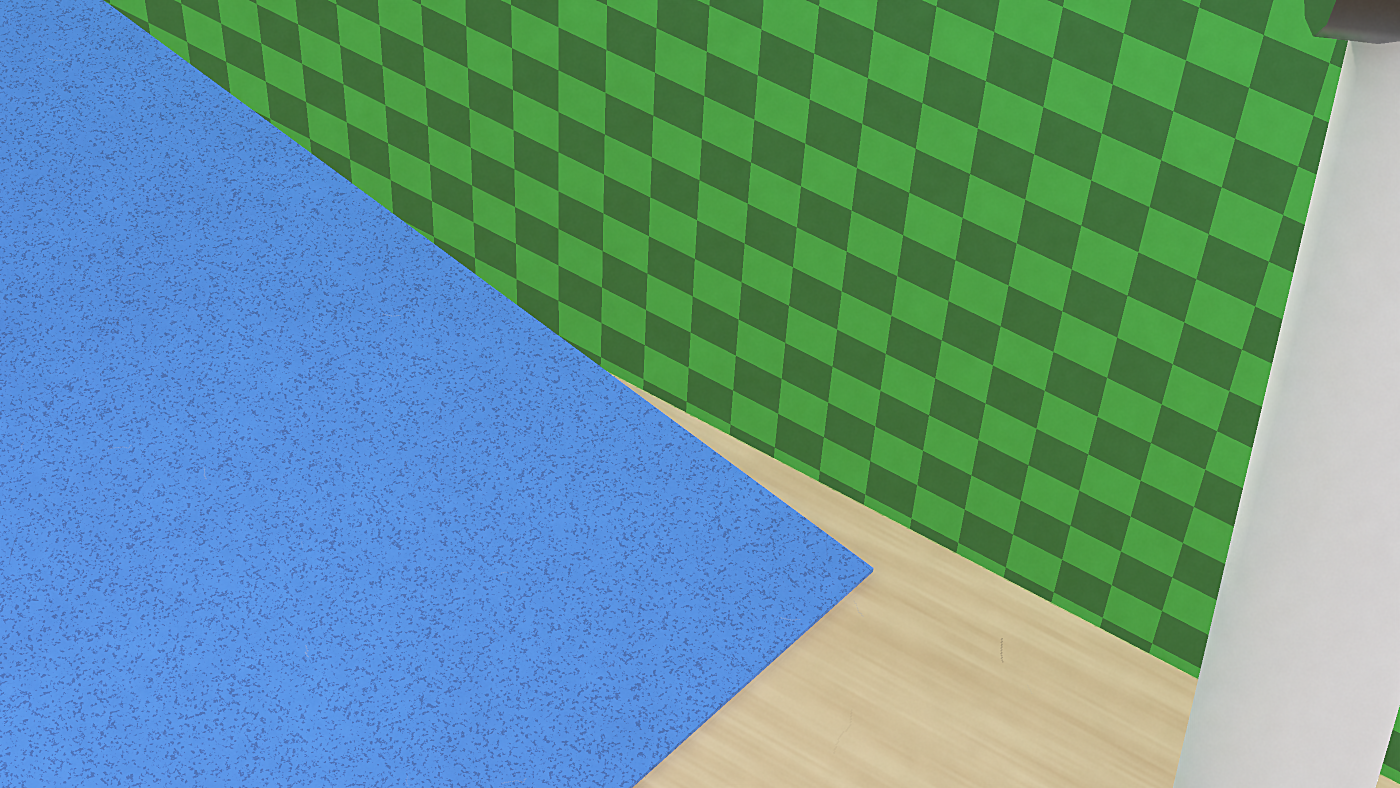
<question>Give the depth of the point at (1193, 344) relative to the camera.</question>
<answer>About 1393mm</answer>
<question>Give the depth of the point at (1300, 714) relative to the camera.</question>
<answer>About 693mm</answer>
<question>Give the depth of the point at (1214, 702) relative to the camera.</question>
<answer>About 713mm</answer>
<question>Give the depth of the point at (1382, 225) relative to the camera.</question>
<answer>About 615mm</answer>
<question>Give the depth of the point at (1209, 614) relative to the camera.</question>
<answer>About 1535mm</answer>
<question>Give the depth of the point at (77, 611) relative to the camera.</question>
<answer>About 983mm</answer>
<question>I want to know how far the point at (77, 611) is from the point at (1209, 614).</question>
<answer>About 777mm</answer>
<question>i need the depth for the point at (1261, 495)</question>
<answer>About 675mm</answer>
